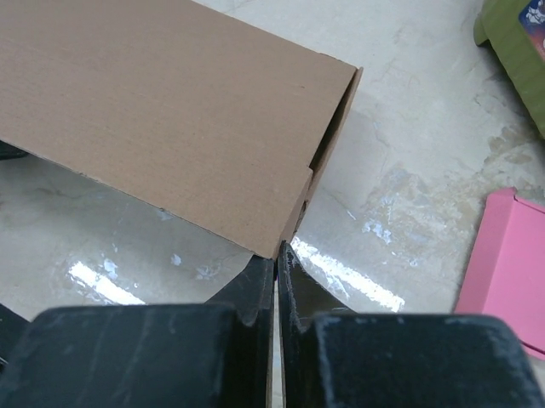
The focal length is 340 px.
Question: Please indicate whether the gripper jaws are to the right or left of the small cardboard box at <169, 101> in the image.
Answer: Right

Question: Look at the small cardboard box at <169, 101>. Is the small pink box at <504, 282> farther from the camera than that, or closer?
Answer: Farther

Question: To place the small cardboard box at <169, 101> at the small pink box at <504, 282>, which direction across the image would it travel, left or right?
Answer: Right

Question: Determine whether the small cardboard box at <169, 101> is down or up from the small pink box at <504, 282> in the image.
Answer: Up

